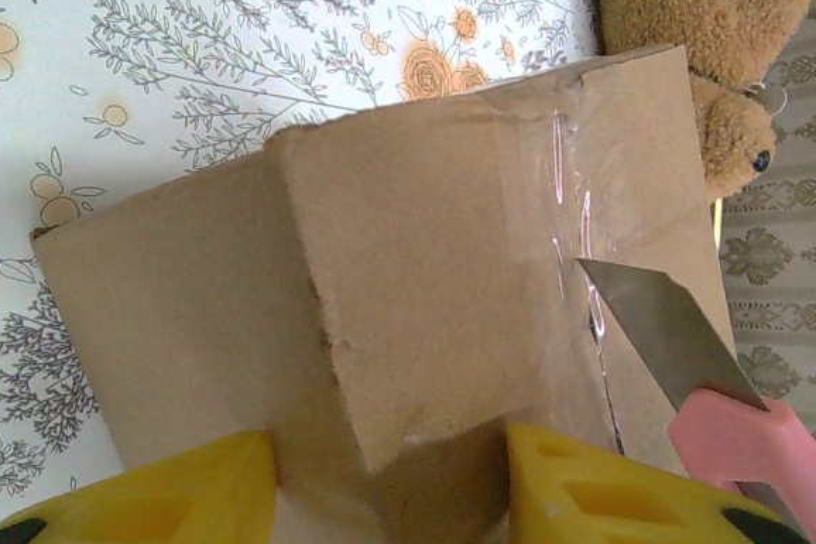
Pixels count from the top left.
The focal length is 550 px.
Prompt: How far are the fingers' ends from the cardboard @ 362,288? Report lengths in centimeters. Roughly is fine. Use a full sentence.
Response: The gap from the gripper tips to the cardboard is around 4 cm.

Prompt: Should you shift left or right to be lined up with the bare blade @ 661,317? Use a full sentence.
Response: To reach the bare blade @ 661,317, the hand has to go right.

Prompt: Where along the depth axis is the bare blade @ 661,317, counting from the camera? Report lengths in centimeters. Roughly is fine. Use a full sentence.
Response: The scene depth at the bare blade @ 661,317 is 11 cm.

